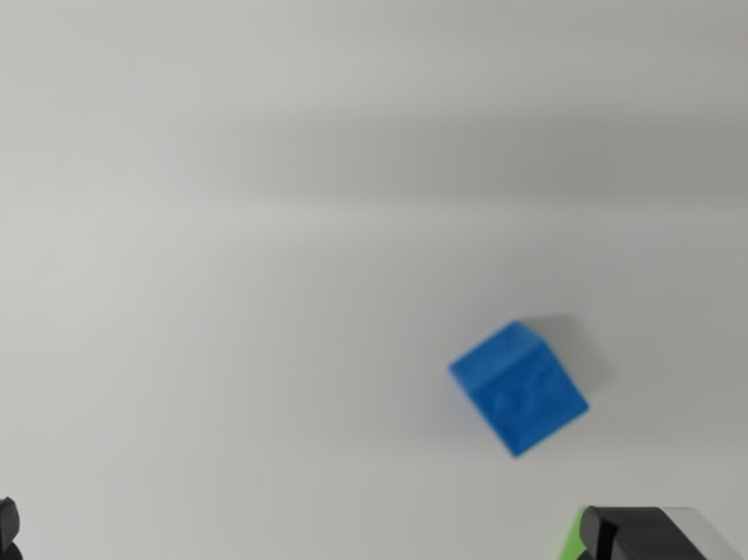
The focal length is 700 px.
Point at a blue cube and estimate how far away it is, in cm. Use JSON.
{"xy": [519, 386], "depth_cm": 42.0}
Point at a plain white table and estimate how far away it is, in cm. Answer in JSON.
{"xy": [206, 250], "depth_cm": 44.5}
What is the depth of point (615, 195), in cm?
44.3
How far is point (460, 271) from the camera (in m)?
0.45
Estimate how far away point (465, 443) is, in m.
0.48
